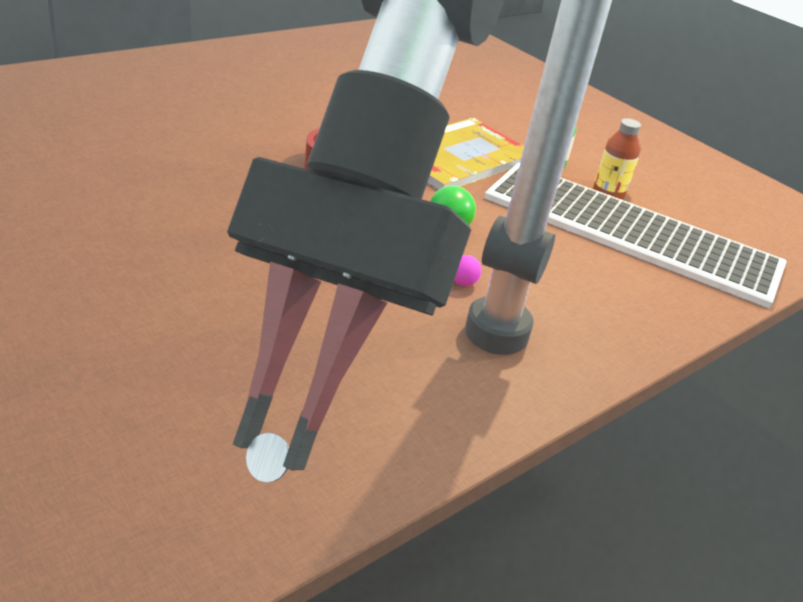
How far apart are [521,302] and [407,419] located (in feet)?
0.653

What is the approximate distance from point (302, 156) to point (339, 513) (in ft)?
2.286

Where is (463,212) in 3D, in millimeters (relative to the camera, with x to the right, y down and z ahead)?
(84, -122, 1133)

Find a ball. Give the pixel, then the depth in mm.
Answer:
(468, 271), 1048 mm

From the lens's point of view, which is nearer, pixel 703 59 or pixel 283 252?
pixel 283 252

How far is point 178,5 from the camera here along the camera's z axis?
3.215 m

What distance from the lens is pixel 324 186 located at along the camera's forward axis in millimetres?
426

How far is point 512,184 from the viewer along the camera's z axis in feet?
4.220

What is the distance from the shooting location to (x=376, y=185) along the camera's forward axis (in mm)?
414

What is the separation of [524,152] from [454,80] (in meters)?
0.836

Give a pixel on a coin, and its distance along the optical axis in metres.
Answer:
[267, 457], 0.433 metres

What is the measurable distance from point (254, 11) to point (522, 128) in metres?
2.848

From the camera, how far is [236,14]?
12.796ft

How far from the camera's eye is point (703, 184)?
141.3 cm

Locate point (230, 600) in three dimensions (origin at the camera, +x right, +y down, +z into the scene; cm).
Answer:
(-14.0, 24.4, 67.3)

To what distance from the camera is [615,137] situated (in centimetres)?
128.0

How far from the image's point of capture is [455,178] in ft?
4.190

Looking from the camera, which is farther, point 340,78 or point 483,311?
point 483,311

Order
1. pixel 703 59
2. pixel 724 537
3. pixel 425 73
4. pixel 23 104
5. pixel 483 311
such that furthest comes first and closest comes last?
1. pixel 703 59
2. pixel 724 537
3. pixel 23 104
4. pixel 483 311
5. pixel 425 73
